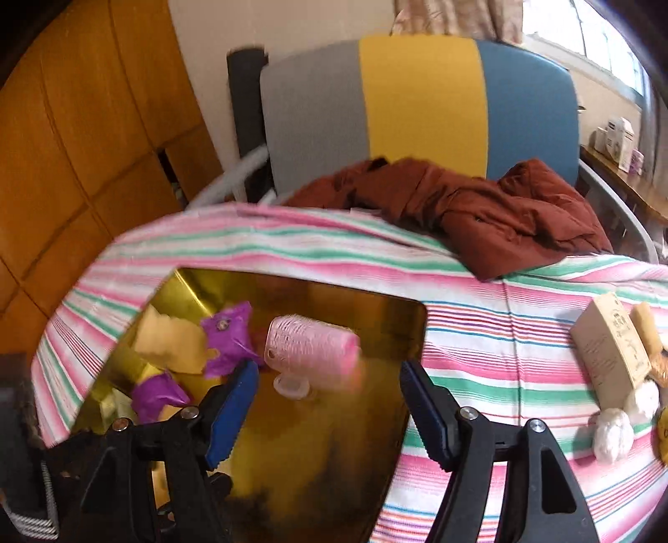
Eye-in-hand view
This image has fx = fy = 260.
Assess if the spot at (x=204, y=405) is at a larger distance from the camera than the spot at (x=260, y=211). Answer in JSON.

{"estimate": false}

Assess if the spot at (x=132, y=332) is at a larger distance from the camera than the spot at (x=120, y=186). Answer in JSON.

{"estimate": false}

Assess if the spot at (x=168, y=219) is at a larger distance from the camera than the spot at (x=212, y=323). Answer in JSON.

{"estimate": true}

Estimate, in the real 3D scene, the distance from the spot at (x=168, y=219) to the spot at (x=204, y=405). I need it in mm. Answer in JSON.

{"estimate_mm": 616}

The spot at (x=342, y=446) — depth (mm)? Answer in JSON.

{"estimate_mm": 159}

